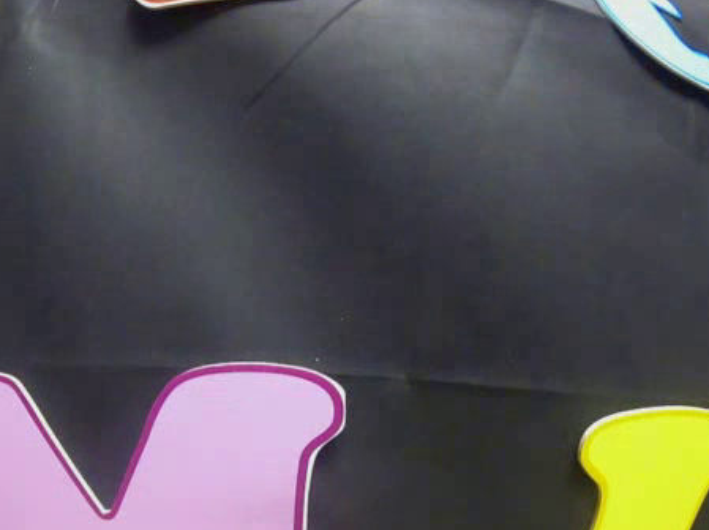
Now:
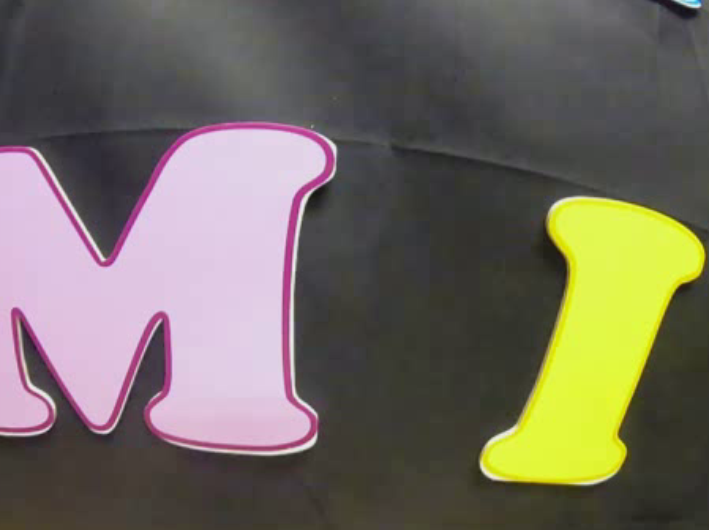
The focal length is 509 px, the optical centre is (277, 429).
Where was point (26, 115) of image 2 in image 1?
[1, 330]
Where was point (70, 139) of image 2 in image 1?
[51, 369]
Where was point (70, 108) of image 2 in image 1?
[46, 326]
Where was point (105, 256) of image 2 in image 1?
[105, 509]
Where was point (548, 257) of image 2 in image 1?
[580, 484]
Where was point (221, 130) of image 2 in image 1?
[215, 373]
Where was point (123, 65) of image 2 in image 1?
[97, 277]
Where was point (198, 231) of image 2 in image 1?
[200, 485]
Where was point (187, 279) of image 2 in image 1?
out of view
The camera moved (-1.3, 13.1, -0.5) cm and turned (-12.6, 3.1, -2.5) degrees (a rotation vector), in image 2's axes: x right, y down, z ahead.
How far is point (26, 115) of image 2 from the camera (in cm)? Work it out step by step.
In image 1: (1, 330)
Lens distortion: too large to triangulate
Depth ≈ 29.9 cm
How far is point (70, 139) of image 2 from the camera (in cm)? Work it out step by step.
In image 1: (51, 369)
Lens distortion: too large to triangulate
Depth ≈ 31.1 cm
